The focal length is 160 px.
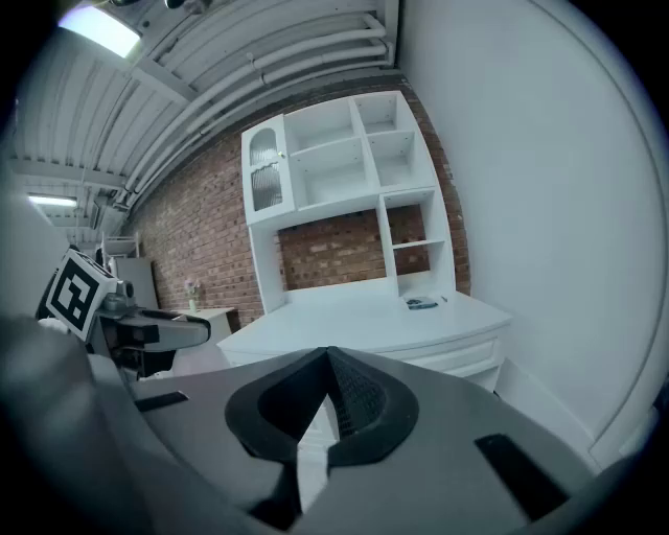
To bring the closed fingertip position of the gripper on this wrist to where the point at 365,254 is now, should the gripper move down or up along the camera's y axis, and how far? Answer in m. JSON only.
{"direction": "up", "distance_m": 0.142}

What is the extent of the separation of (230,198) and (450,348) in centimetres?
163.9

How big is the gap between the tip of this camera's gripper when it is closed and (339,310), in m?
0.631

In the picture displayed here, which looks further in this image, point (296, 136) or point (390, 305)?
point (296, 136)

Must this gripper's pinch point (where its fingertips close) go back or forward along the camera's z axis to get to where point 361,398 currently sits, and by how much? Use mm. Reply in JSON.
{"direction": "back", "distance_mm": 40}

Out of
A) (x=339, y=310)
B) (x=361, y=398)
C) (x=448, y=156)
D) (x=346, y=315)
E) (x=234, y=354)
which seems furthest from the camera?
(x=448, y=156)

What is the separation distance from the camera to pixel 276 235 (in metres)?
1.092

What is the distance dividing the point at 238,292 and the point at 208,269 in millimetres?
413

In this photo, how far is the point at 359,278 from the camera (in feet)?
3.374

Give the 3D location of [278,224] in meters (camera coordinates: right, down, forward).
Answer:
(-0.330, -0.260, 0.885)

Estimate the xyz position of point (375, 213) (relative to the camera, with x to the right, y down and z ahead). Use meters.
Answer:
(0.265, -0.352, 0.970)

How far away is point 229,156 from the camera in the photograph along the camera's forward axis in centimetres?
110.4

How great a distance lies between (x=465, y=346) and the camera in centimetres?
32.8

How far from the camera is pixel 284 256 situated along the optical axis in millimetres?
1098

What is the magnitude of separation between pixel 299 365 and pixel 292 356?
1.4 centimetres

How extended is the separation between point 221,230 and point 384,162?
1.374m

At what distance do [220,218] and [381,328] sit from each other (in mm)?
1478

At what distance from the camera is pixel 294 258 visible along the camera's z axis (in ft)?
3.568

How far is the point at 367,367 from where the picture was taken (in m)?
0.074

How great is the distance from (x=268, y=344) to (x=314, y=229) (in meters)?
0.775

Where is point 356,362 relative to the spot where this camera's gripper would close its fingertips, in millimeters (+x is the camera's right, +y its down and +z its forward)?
(20, 0, -26)

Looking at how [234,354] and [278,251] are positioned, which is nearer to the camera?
[234,354]

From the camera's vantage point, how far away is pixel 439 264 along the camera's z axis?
2.411ft

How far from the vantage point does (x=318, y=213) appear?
832 mm

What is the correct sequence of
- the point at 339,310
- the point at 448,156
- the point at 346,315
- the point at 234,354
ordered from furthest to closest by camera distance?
the point at 448,156, the point at 339,310, the point at 346,315, the point at 234,354

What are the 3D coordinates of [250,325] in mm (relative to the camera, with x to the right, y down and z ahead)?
(-395, 269, 667)

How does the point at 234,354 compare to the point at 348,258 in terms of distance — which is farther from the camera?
the point at 348,258
